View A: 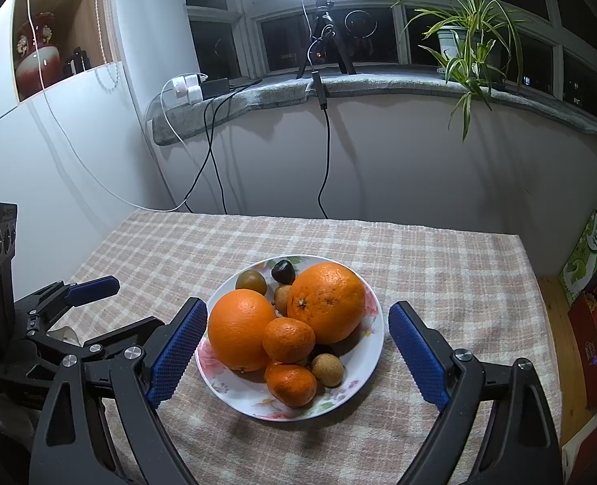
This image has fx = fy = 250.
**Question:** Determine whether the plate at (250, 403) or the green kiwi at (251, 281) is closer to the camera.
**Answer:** the plate

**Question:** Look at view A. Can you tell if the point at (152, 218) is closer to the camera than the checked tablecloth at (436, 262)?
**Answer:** no

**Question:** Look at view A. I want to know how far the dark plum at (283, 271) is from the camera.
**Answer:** Approximately 0.256 m.

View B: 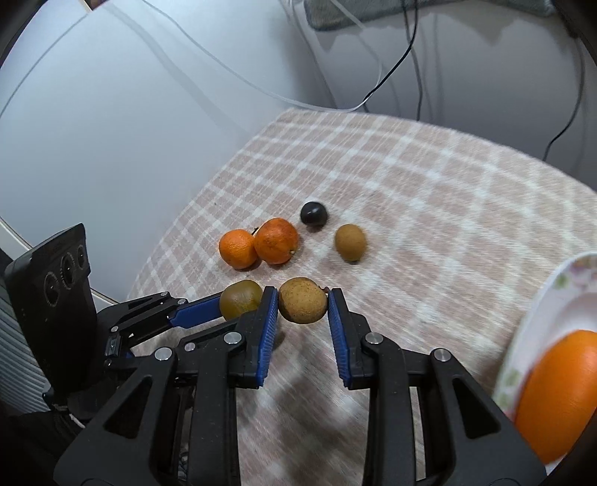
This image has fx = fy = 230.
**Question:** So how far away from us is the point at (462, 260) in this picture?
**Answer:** That's 0.133 m.

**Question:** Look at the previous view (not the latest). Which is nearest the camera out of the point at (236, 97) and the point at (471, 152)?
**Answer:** That's the point at (471, 152).

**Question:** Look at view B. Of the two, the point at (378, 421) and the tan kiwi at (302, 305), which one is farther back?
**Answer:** the tan kiwi at (302, 305)

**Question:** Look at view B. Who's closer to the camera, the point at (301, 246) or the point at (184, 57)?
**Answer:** Closer: the point at (301, 246)

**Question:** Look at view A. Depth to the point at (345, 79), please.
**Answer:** Maybe 0.347 m.

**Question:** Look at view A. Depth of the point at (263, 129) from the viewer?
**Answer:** The point at (263, 129) sits about 0.454 m away.

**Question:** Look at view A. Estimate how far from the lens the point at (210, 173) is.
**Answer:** The point at (210, 173) sits about 0.567 m away.

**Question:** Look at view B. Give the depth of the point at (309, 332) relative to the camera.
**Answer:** Estimated at 0.154 m.

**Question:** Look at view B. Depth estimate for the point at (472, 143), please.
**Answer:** About 0.176 m from the camera.

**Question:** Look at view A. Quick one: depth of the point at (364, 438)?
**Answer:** Approximately 0.148 m.

